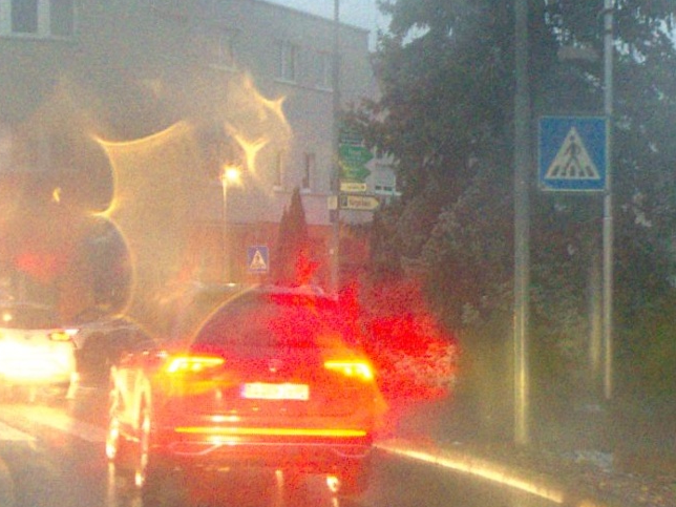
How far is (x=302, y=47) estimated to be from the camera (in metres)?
58.9

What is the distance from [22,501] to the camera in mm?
12827

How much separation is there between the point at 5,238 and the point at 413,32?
1935 cm

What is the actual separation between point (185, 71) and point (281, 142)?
602cm

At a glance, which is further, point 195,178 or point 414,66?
point 195,178

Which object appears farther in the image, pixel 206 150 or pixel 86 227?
pixel 206 150

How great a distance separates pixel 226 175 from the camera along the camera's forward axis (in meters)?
54.8

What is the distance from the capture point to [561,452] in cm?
1722

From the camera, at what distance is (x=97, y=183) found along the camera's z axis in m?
48.8

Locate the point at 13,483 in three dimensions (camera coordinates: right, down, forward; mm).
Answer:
(-2647, 1792, 14027)

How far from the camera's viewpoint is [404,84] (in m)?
28.3

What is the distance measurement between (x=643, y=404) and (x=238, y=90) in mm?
33239

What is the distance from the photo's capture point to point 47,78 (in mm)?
47706

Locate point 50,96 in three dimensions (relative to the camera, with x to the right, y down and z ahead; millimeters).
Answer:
(-7919, -4142, 47698)

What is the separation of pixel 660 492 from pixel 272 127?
44.4m

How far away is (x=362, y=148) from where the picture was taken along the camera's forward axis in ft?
92.3

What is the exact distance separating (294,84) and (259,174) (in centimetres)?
431

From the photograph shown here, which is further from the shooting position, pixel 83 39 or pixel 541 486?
pixel 83 39

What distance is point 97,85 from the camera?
160 feet

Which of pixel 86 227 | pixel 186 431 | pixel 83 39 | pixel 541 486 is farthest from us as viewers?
pixel 83 39

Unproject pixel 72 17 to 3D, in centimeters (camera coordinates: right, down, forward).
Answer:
(-740, -631, 4833)

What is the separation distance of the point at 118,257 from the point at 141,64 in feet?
20.6

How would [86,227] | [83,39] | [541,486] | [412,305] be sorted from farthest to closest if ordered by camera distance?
[83,39] → [86,227] → [412,305] → [541,486]
